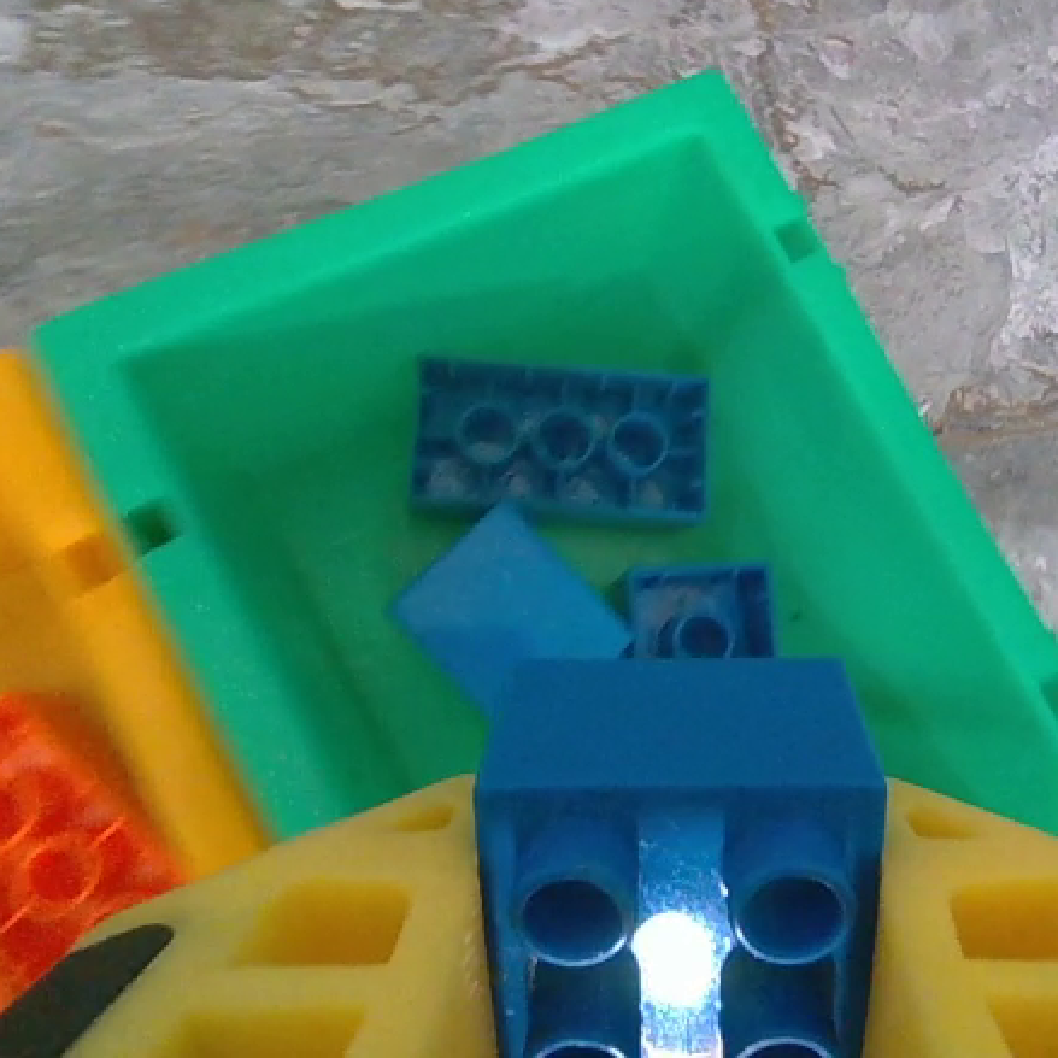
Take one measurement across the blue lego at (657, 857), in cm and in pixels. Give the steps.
Physical span ≈ 3.1 cm
Edges: (480, 857), (880, 857)
Span in pixels = 880 - 480 = 400 px
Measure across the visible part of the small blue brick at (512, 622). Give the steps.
Physical span ≈ 3.1 cm
Edges: (453, 679), (570, 568)
Span in pixels = sqrt((570 - 453)^2 + (679 - 568)^2) = 161 px
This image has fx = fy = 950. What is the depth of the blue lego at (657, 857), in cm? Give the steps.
Depth = focal length * physical span / span in pixels = 950 * 3.1 / 400 = 7.4 cm
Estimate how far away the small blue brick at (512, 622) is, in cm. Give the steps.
Depth = focal length * physical span / span in pixels = 950 * 3.1 / 161 = 18.3 cm
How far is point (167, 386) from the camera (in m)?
0.15
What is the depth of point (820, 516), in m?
0.19
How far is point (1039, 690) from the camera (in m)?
0.16
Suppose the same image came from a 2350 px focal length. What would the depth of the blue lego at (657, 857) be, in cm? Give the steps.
Depth = focal length * physical span / span in pixels = 2350 * 3.1 / 400 = 18.2 cm
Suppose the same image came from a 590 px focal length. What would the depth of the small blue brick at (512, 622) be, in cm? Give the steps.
Depth = focal length * physical span / span in pixels = 590 * 3.1 / 161 = 11.4 cm
